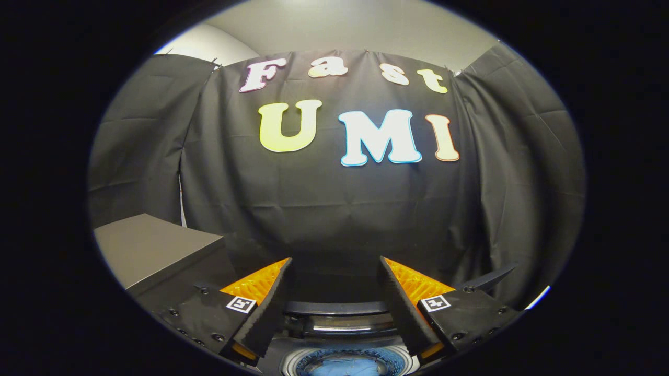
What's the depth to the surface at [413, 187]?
~28.7 in.
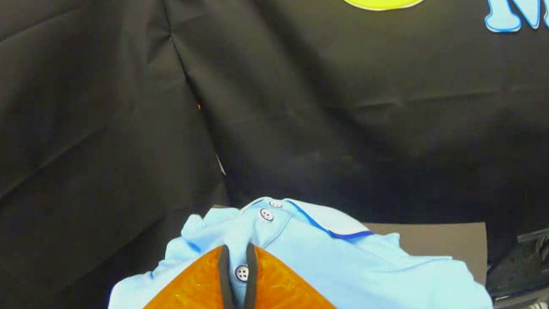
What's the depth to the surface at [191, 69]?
~29.2 in.
